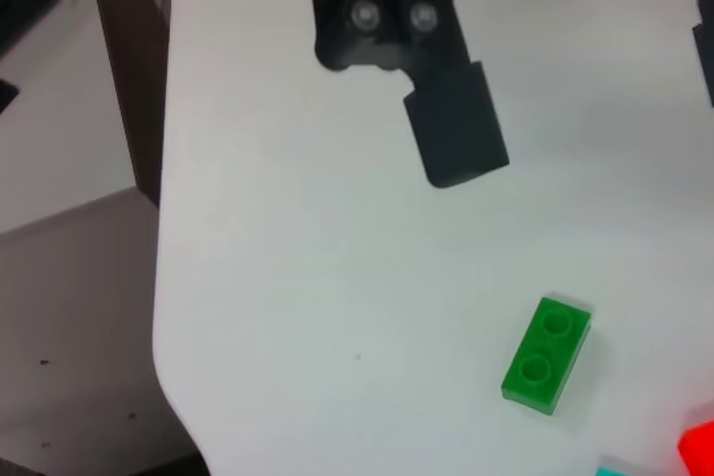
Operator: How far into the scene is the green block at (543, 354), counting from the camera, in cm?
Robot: 23.3 cm
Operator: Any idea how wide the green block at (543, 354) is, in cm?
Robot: 1.6 cm
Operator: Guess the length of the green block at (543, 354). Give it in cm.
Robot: 3.3 cm
